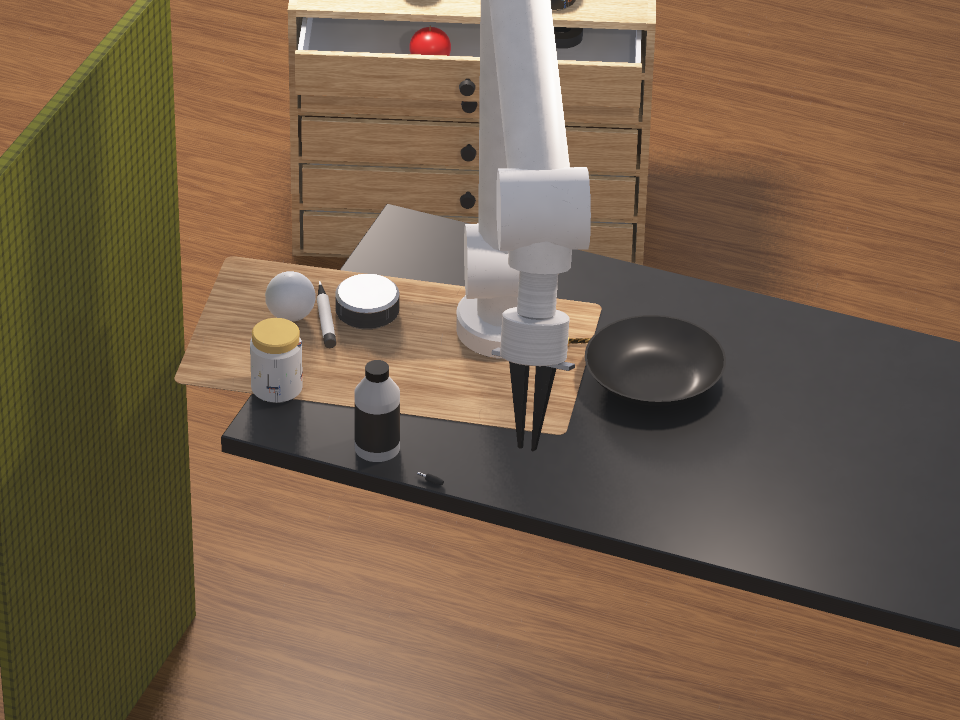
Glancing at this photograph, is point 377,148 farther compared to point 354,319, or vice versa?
point 377,148

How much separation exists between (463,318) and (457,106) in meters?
1.484

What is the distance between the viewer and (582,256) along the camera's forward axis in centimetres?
506.6

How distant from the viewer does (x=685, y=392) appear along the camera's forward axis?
482.8 cm

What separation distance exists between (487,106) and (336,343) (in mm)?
405

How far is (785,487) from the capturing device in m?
4.685

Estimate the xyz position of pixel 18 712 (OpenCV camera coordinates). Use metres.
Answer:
(-0.645, 0.493, 5.203)

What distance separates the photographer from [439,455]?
4.725m

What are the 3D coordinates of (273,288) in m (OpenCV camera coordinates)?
(-0.272, -0.094, 4.903)

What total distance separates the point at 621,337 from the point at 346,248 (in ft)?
5.552

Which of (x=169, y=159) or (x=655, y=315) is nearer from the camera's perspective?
(x=655, y=315)

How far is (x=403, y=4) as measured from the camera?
6255 millimetres

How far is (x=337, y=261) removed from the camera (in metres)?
6.540

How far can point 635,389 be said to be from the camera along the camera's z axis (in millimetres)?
4831

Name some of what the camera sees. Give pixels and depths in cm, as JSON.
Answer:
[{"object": "jar", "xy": [276, 360], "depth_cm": 475.2}, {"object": "can", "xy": [367, 301], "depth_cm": 491.8}]

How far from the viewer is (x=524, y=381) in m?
4.475

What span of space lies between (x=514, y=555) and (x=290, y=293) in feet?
3.765
